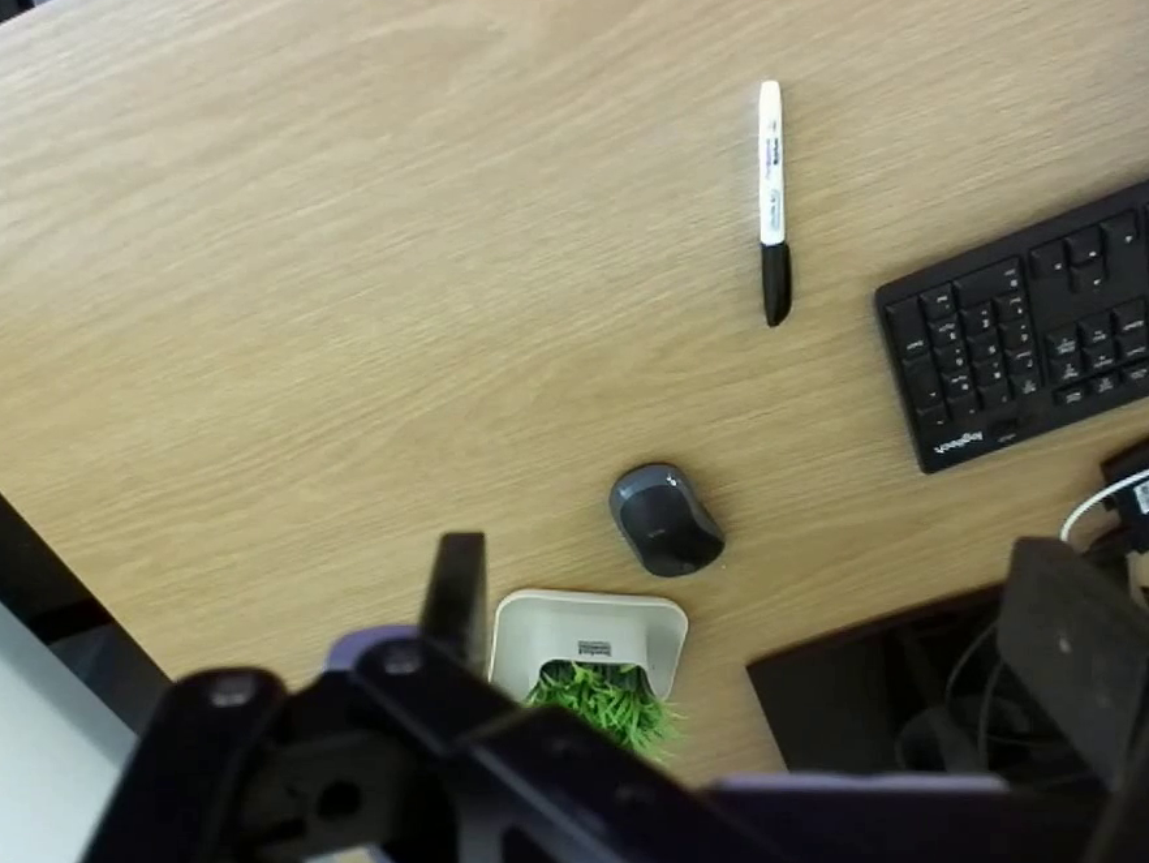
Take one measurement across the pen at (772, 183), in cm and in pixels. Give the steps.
True span ≈ 13.8 cm
Endpoints: (768, 81), (778, 323)
Span in the image = √((778 - 768)² + (323 - 81)²) = 242 px
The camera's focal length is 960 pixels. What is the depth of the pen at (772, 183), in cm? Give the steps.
Distance = focal length · true span / span in the image = 960 · 13.8 / 242 = 54.7 cm
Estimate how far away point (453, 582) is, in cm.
13.7
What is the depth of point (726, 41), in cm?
48.9
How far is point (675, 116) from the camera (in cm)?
51.0
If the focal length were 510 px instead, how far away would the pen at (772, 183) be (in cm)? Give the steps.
Distance = focal length · true span / span in the image = 510 · 13.8 / 242 = 29.1 cm
